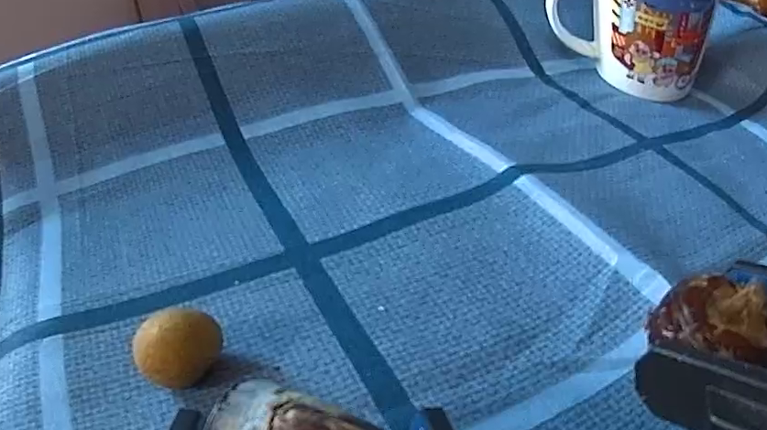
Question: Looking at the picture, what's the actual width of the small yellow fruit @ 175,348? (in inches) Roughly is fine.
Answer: Around 1in.

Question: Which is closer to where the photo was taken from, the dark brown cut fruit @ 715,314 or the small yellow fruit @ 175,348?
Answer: The dark brown cut fruit.

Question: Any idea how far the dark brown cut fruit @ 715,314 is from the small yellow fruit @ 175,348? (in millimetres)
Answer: Around 150mm.

